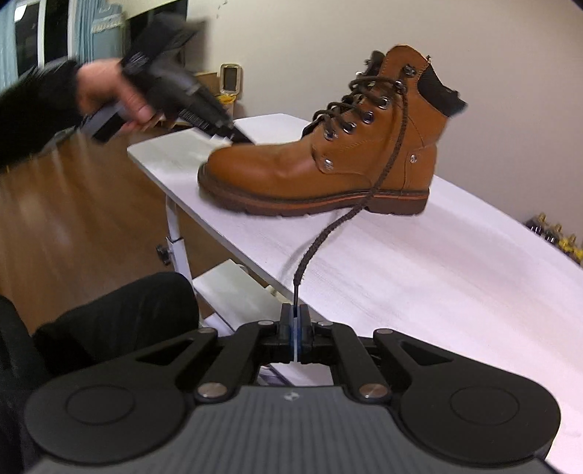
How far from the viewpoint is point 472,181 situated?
1.515 meters

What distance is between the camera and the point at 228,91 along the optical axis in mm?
2234

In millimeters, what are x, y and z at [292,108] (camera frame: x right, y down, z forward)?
(3, -1033, 2015)

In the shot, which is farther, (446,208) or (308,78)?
(308,78)

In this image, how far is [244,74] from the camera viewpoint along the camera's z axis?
6.738ft

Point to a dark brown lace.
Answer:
(385, 172)

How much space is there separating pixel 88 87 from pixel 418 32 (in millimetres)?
1803

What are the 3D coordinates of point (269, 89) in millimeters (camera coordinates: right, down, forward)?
(-189, -1226, 2022)

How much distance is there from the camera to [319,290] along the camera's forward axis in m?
0.177

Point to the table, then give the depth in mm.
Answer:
[420, 278], 195 mm

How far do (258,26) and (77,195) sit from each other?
187.8cm

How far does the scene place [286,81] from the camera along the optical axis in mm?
1901

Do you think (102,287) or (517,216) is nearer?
(102,287)

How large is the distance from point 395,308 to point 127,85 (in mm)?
321

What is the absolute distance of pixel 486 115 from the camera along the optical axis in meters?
1.238

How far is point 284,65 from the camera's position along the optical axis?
5.985 ft

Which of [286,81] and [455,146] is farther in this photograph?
[286,81]

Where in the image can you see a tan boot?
(329,160)

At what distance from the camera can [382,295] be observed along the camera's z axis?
0.587 feet

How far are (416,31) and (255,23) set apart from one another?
1279 mm
